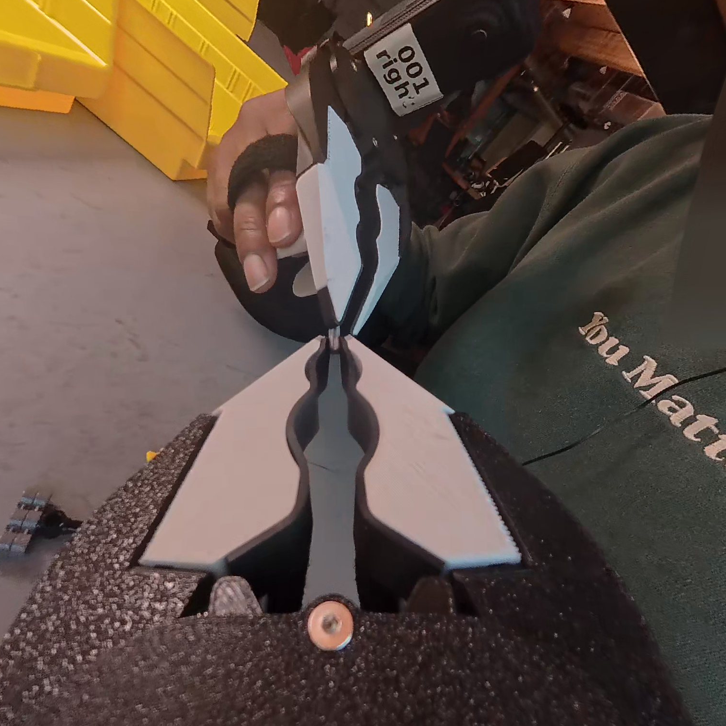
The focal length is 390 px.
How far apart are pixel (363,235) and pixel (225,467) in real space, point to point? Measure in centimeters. 13.8 cm
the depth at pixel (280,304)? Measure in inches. 11.8 in
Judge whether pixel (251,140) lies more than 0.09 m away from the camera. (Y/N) Y
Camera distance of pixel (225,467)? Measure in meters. 0.079 m
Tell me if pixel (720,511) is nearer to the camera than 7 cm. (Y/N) N
